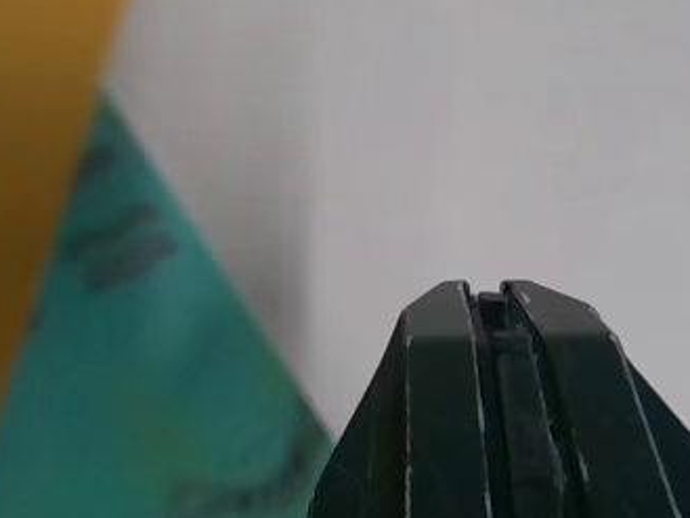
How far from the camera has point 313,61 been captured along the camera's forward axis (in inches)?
6.82

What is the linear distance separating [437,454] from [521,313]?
2.3 cm

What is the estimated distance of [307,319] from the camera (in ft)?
0.50

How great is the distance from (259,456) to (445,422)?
7.9 cm

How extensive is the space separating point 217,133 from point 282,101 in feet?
0.06

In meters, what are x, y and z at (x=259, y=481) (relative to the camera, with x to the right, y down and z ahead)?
(-0.014, 0.036, 0.137)

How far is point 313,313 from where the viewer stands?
152 millimetres

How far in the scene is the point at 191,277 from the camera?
14.4 cm

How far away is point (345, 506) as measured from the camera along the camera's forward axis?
0.210ft

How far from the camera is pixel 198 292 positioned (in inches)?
5.66

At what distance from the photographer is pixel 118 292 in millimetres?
137

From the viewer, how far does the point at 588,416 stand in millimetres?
65

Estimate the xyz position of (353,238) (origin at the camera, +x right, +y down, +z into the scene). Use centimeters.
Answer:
(0.2, -0.4, 16.2)

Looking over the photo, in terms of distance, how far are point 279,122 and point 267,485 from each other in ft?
0.23

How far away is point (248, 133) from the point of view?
6.34 inches

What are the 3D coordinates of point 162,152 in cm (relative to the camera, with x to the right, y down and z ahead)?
(-3.2, -1.9, 15.0)
